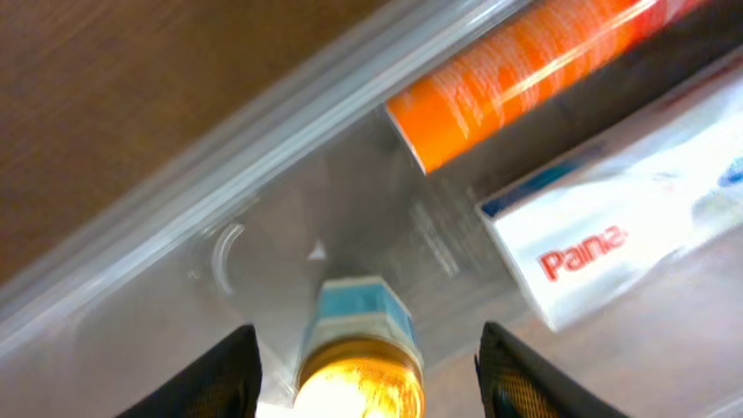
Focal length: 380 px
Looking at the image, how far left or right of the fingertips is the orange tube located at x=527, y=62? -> right: 5 cm
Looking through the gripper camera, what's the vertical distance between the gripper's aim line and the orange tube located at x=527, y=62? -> up: 6 cm
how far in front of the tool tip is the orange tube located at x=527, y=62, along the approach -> 5 cm
